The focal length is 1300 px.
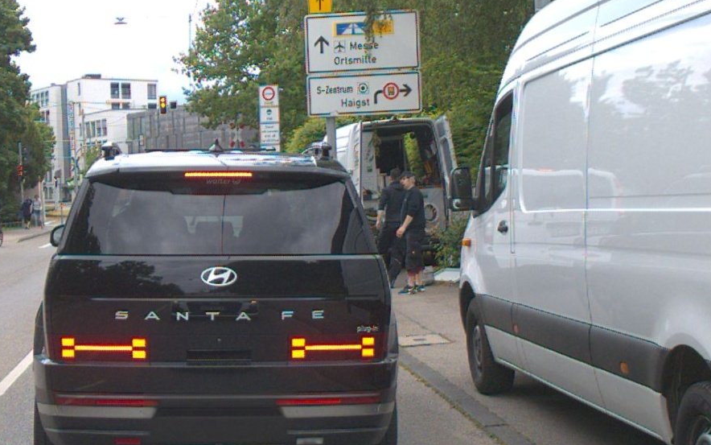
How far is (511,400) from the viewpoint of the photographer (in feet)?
31.0

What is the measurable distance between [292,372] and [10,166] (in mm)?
56402

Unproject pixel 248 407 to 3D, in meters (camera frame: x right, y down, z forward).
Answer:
(-0.49, 0.81, 6.00)

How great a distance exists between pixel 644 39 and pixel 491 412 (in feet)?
11.5

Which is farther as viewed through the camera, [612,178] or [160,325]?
[612,178]

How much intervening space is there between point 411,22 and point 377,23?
0.59 metres

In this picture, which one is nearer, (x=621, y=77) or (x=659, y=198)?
(x=659, y=198)

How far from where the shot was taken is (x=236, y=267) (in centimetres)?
602

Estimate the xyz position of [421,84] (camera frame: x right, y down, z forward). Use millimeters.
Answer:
(1137, -2302, 22966)

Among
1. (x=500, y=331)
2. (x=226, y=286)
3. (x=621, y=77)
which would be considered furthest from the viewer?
(x=500, y=331)

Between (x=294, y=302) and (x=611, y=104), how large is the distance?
1.98m

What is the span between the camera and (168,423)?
5943 millimetres

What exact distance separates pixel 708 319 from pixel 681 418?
0.71 meters

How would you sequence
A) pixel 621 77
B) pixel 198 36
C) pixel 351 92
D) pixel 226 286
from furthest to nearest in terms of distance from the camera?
pixel 198 36, pixel 351 92, pixel 621 77, pixel 226 286

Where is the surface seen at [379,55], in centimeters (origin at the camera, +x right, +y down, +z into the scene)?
(41, -282, 2297)

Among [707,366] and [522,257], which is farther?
[522,257]

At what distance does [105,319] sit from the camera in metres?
5.92

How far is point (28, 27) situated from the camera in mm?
58629

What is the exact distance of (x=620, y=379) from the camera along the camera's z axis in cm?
675

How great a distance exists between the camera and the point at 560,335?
7.71 metres

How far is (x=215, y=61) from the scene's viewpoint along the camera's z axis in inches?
2563

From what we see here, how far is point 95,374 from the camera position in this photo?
235 inches

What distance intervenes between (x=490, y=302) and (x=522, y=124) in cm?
144
